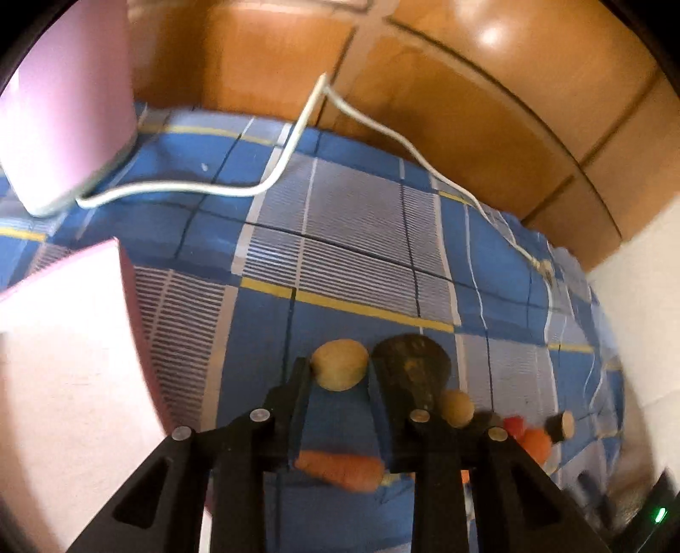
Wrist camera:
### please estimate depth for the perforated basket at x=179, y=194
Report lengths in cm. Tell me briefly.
I don't see a perforated basket.

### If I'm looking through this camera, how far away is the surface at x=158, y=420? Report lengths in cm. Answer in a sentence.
The camera's distance to the surface at x=158, y=420 comes out to 7.5 cm.

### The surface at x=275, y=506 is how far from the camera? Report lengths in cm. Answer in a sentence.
The surface at x=275, y=506 has a depth from the camera of 9.7 cm.

